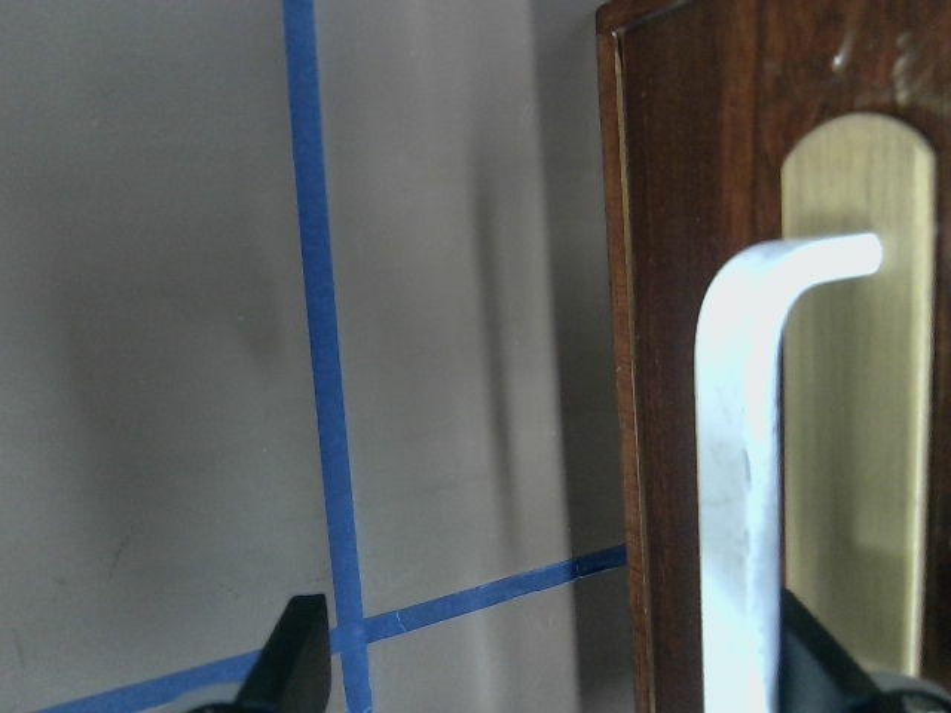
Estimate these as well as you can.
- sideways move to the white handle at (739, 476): 38 millimeters right
